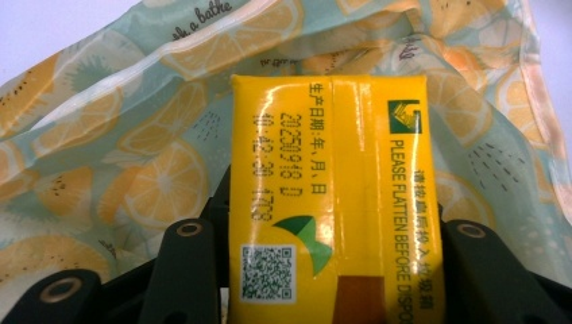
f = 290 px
Which is nearer in depth, point column 22, row 240 or the yellow drink carton at column 331, row 196? the yellow drink carton at column 331, row 196
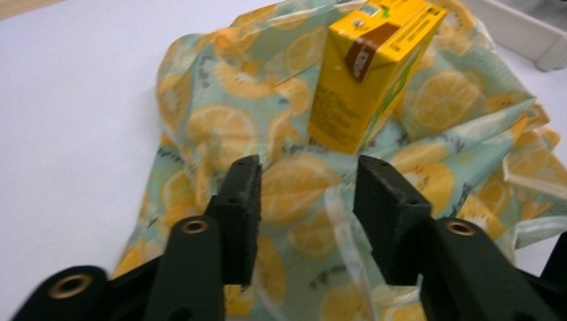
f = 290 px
Which is nearer in depth, point column 460, row 52 or the cloth at column 221, row 127? the cloth at column 221, row 127
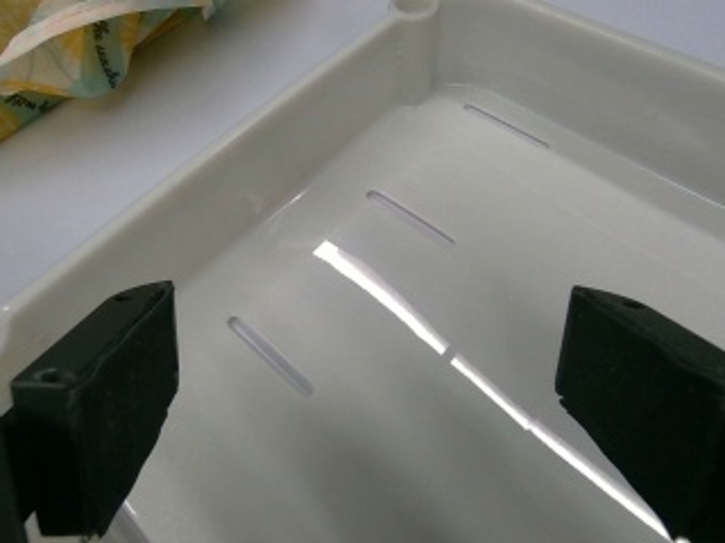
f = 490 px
Which is nearer in depth, point column 458, row 471 or point column 719, row 161? point column 458, row 471
